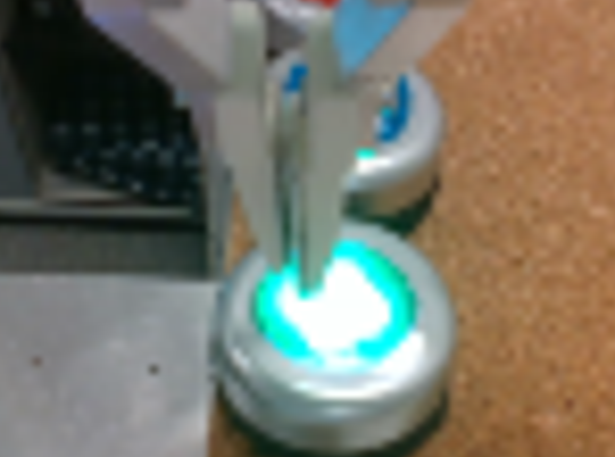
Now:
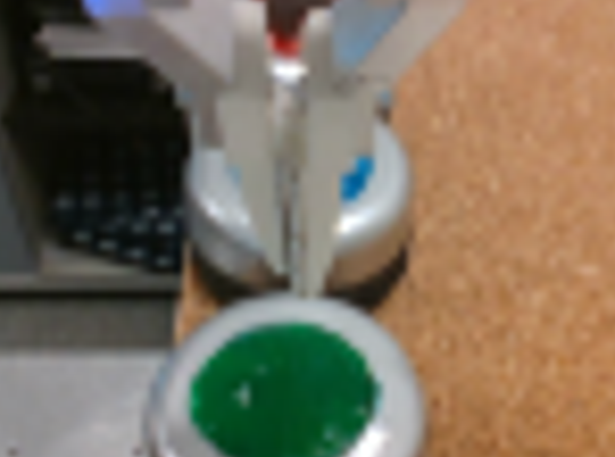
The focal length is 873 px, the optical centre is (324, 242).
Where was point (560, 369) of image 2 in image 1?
[571, 295]
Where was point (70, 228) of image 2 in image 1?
[69, 155]
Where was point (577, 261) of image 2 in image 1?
[588, 202]
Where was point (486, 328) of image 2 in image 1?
[505, 256]
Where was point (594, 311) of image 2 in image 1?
[602, 246]
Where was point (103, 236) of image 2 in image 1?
[102, 165]
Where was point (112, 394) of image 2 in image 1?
[123, 316]
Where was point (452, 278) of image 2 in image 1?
[475, 212]
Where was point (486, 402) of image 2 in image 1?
[503, 321]
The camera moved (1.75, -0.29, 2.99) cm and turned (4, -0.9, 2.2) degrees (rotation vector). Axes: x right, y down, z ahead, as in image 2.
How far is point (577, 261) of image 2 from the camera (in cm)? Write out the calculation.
Same point in image 1: (588, 202)
Lens distortion: small
Corrected for the turn = (588, 202) rotated by (-4, 0.9, -2.2) degrees = (602, 253)
Disparity in x = 602 - 577 = 25 px
Pixels from centre = 602 - 324 = 278 px
Depth = (focal length · move right - pixels from centre · move ahead) / disparity = (873 · 1.75 - 278 · 2.99) / 25 = (1527.75 - 831.22) / 25 = 696.53 / 25 = 27.9 cm
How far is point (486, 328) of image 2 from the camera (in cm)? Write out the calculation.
Same point in image 1: (505, 256)
Lens distortion: small
Corrected for the turn = (505, 256) rotated by (-4, 0.9, -2.2) degrees = (522, 310)
Disparity in x = 522 - 486 = 36 px
Pixels from centre = 522 - 324 = 198 px
Depth = (focal length · move right - pixels from centre · move ahead) / disparity = (873 · 1.75 - 198 · 2.99) / 36 = (1527.75 - 592.02) / 36 = 935.73 / 36 = 26.0 cm
